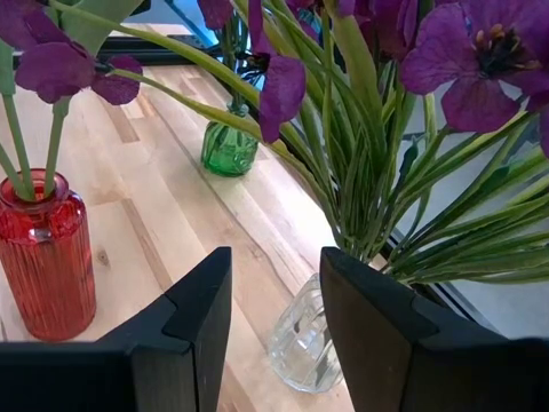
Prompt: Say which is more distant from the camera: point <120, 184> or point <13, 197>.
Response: point <120, 184>

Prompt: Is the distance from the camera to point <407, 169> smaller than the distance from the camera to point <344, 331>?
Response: No.

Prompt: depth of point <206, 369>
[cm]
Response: 6.6

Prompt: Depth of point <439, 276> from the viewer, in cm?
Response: 17.8

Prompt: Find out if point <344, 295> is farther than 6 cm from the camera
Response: Yes.

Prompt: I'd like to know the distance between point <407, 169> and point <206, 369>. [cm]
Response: 11.5

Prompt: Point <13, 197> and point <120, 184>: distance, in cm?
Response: 21.0

